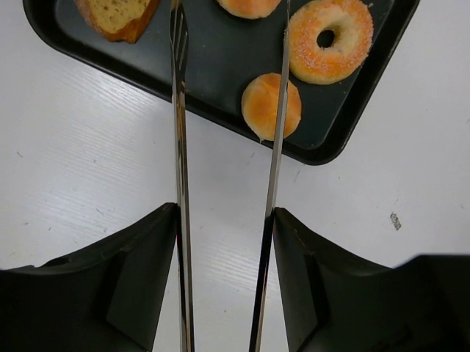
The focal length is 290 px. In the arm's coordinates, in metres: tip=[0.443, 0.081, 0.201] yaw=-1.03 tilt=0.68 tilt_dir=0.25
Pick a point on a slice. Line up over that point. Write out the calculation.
Slice: pixel (114, 16)
Spot straight below the gripper: (193, 156)
Error right in the image ≈ -0.068 m
Error up in the image ≈ 0.132 m
Image right, in the arm's axes = (cos(yaw), sin(yaw)) = (cos(-1.03), sin(-1.03)) = (0.515, -0.857)
Image up, in the arm's axes = (-sin(yaw), cos(yaw)) = (0.857, 0.515)
Move = error right · image right + error up · image up = -0.068 · (0.515, -0.857) + 0.132 · (0.857, 0.515) = (0.078, 0.126) m
Goal = tip + move = (0.443, 0.081) + (0.078, 0.126) = (0.521, 0.207) m
Length of the move = √(0.078² + 0.126²) = 0.148 m
Lined up to begin with (within 0.02 m)? 0.148 ≥ 0.02, so no
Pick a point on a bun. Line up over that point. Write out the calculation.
Bun: pixel (258, 105)
Spot straight below the gripper: (193, 156)
Error right in the image ≈ 0.061 m
Error up in the image ≈ 0.055 m
Image right, in the arm's axes = (cos(yaw), sin(yaw)) = (cos(-1.03), sin(-1.03)) = (0.515, -0.857)
Image up, in the arm's axes = (-sin(yaw), cos(yaw)) = (0.857, 0.515)
Move = error right · image right + error up · image up = 0.061 · (0.515, -0.857) + 0.055 · (0.857, 0.515) = (0.079, -0.024) m
Goal = tip + move = (0.443, 0.081) + (0.079, -0.024) = (0.522, 0.057) m
Length of the move = √(0.079² + (-0.024)²) = 0.083 m
Lined up to begin with (within 0.02 m)? 0.083 ≥ 0.02, so no
